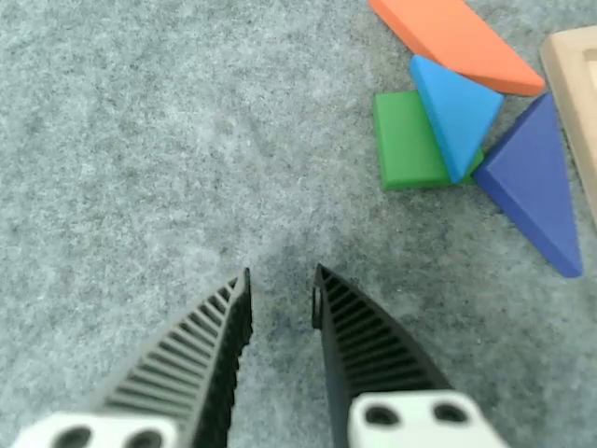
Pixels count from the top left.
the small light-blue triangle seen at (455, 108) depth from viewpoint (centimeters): 14
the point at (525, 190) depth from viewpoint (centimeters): 14
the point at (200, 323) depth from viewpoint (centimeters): 11
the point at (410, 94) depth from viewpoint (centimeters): 15
